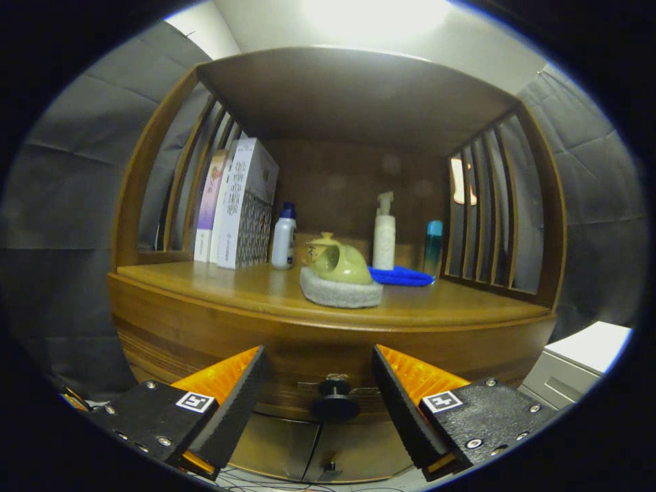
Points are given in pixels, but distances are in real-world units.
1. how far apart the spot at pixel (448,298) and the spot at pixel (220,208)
0.385 meters
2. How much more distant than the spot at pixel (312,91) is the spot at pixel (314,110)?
0.067 meters
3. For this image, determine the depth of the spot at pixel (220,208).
0.344 meters
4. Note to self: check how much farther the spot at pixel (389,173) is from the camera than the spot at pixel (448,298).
0.268 meters
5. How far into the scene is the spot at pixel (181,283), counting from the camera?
0.185 meters
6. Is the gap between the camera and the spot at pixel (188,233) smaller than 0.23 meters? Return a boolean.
false
